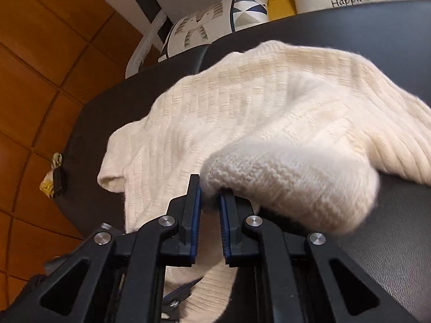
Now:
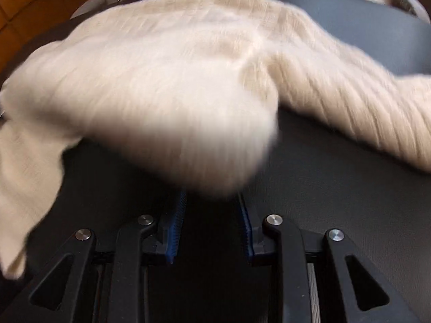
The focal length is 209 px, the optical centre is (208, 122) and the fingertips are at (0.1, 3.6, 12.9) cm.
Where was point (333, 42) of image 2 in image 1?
[399, 94]
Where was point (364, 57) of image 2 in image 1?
[423, 107]
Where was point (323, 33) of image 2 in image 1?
[389, 83]
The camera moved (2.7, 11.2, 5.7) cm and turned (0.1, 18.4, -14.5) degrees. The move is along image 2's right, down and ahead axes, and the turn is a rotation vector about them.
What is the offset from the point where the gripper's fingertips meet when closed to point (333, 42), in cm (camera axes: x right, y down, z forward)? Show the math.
In image 1: (399, 94)
Lens distortion: too large to triangulate
Depth ≈ 18.2 cm
Right of the camera ≈ 13.5 cm
Down from the camera ≈ -8.6 cm
Offset = (right, down, depth) − fingertips = (13.5, -8.6, 18.2) − (0.1, 3.6, 12.9) = (13.4, -12.2, 5.3) cm
Between the fingers? no
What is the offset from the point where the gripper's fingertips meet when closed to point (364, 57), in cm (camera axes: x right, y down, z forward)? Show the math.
In image 1: (423, 107)
Lens distortion: too large to triangulate
Depth ≈ 16.4 cm
Right of the camera ≈ 16.3 cm
Down from the camera ≈ -6.9 cm
Offset = (right, down, depth) − fingertips = (16.3, -6.9, 16.4) − (0.1, 3.6, 12.9) = (16.2, -10.5, 3.5) cm
Between the fingers? no
